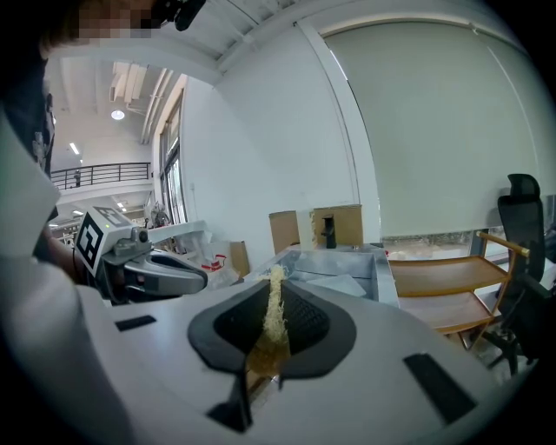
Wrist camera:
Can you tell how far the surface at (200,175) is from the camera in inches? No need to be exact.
60 in
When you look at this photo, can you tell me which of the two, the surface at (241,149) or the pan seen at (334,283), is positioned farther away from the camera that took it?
the surface at (241,149)
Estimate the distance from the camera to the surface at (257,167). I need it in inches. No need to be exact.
39 in
